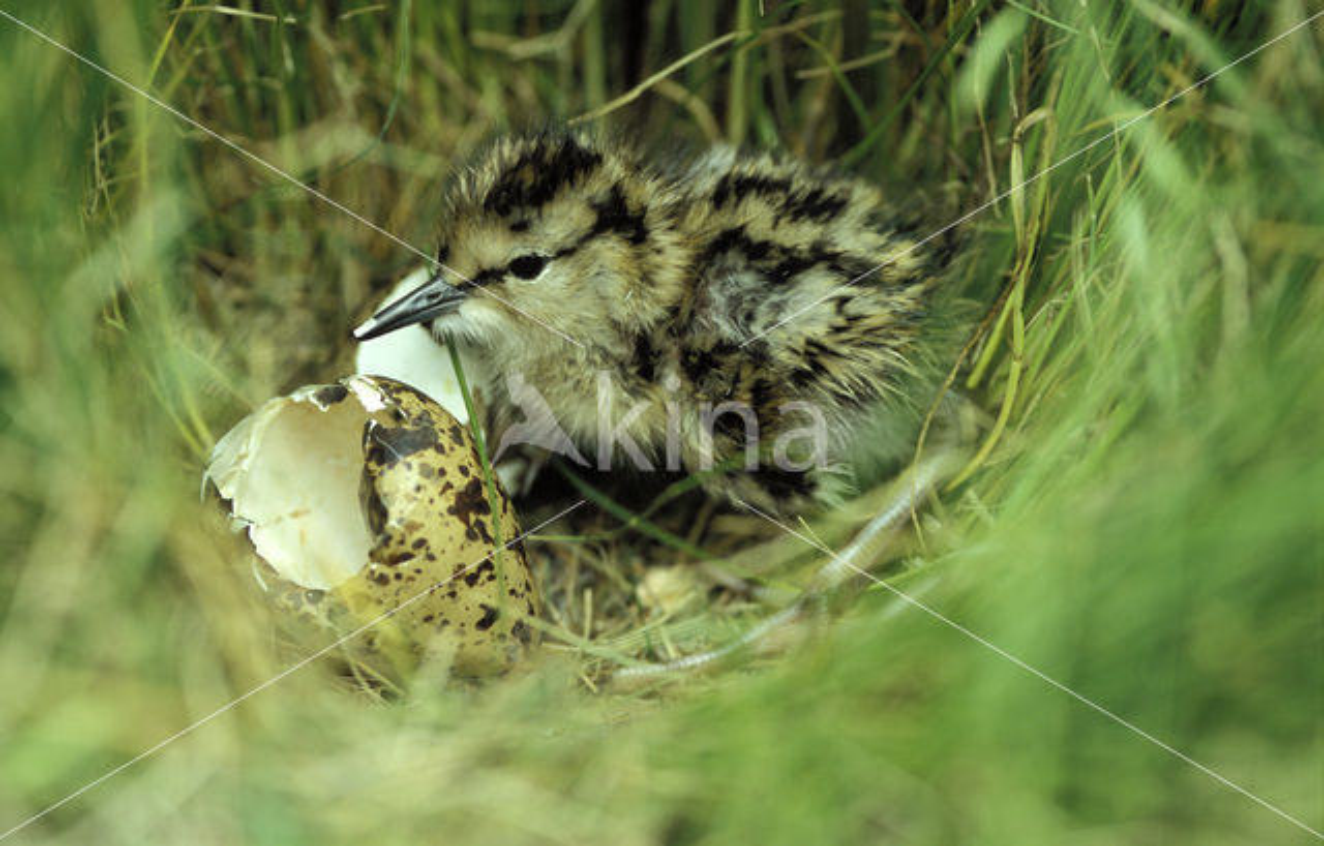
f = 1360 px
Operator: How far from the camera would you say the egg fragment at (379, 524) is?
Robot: roughly 14.9 centimetres
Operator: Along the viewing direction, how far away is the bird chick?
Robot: roughly 17.0 centimetres
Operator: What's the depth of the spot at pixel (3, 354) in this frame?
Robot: roughly 15.5 centimetres
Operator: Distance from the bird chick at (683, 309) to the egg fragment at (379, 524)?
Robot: roughly 4.7 centimetres
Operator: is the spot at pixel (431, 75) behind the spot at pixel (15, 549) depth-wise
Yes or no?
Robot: yes
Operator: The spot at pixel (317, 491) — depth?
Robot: roughly 15.9 centimetres
